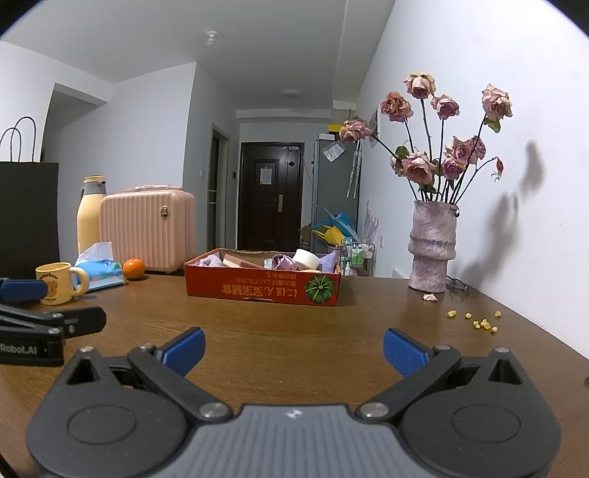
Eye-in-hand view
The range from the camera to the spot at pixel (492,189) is 0.638 meters.
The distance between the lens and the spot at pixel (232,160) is 4.530 meters.
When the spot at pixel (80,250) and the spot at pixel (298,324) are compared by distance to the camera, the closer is the spot at pixel (298,324).
